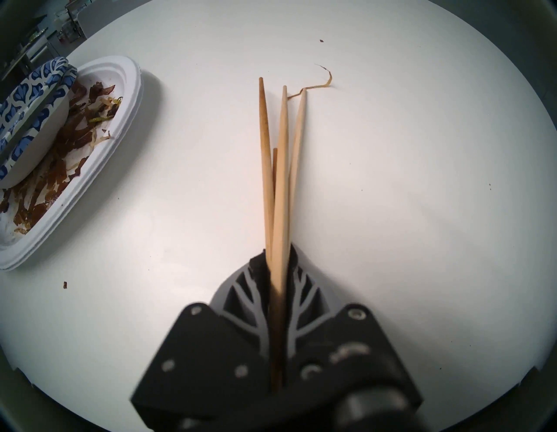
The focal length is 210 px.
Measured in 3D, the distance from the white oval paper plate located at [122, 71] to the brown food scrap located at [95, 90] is 53 mm.
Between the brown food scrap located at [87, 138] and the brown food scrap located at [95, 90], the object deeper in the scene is the brown food scrap located at [95, 90].
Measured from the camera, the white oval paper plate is 182 mm away.
